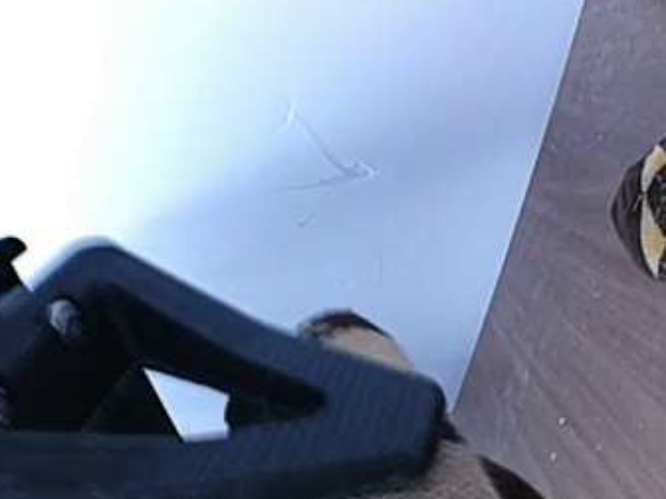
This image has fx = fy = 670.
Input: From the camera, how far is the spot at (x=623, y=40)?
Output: The camera is 42.1 cm from the spot at (x=623, y=40).
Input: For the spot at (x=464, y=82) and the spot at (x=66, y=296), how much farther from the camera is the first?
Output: Estimated 47.3 cm.
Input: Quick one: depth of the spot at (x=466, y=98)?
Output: Somewhere near 58.7 cm.
